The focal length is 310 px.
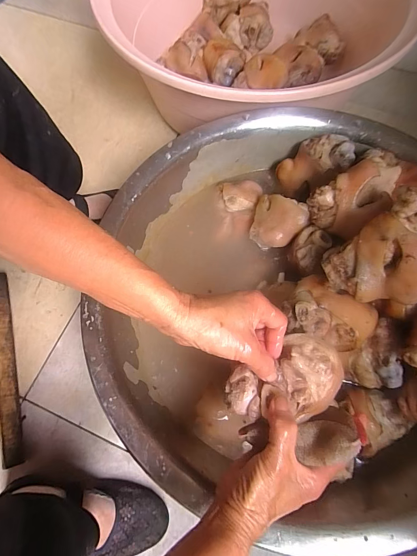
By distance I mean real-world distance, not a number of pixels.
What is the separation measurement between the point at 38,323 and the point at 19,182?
379 mm

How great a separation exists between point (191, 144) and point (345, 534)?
0.486m

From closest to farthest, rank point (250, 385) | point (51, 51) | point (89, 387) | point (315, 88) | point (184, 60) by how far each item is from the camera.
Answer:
point (250, 385), point (315, 88), point (89, 387), point (184, 60), point (51, 51)

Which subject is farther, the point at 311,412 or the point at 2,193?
the point at 311,412

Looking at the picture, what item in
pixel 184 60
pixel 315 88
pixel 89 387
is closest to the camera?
pixel 315 88

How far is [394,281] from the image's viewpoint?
317mm

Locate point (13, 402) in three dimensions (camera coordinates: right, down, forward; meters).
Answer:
(-0.292, 0.186, 0.460)

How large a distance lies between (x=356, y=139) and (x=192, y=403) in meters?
0.449

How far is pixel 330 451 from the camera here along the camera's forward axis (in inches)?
9.66

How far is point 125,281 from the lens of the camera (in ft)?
0.746

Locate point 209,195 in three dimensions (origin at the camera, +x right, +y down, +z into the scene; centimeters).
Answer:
(0.2, -13.6, 50.5)

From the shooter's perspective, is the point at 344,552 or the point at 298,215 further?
the point at 298,215

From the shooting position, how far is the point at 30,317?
0.523 metres

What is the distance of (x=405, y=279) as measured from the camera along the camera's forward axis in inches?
12.18

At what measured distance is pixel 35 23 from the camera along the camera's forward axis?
79.6 centimetres

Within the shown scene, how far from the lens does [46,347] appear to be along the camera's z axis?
0.509 meters

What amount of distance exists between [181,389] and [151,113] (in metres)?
0.573

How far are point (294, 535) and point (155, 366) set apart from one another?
0.234m

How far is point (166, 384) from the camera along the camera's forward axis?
1.339ft

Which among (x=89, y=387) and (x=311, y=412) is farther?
(x=89, y=387)

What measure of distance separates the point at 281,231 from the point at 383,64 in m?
0.270

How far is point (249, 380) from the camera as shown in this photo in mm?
272

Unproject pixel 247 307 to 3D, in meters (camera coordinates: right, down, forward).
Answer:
(0.032, 0.024, 0.256)
